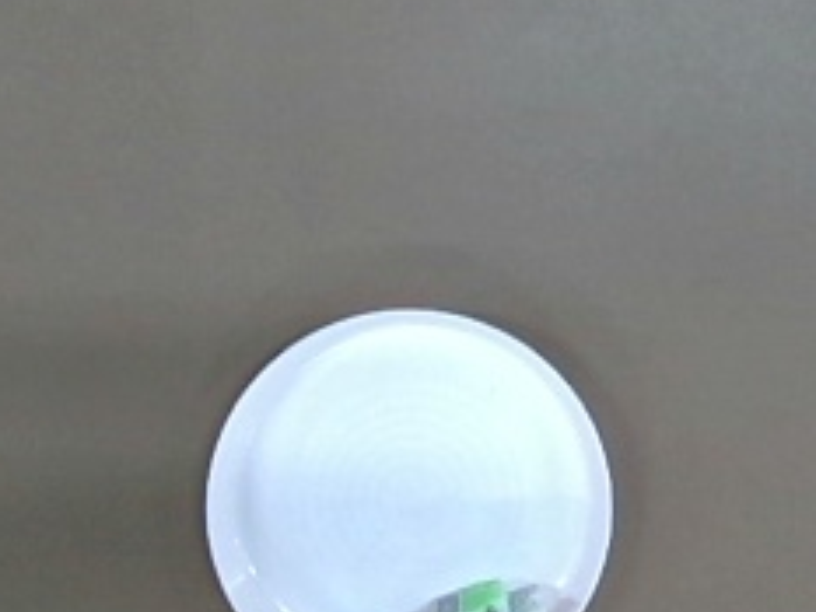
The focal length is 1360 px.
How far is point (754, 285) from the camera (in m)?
0.634
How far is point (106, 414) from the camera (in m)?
0.626
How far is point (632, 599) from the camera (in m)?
0.640
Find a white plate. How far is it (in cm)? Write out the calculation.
Pixel: (411, 449)
Edge pixels: (208, 510), (611, 510)
Size in the image = 611 − 208 = 403 px
Actual size ≈ 18.4 cm
Distance = focal length × actual size ÷ size in the image = 1360 × 18.4 ÷ 403 = 62.1 cm
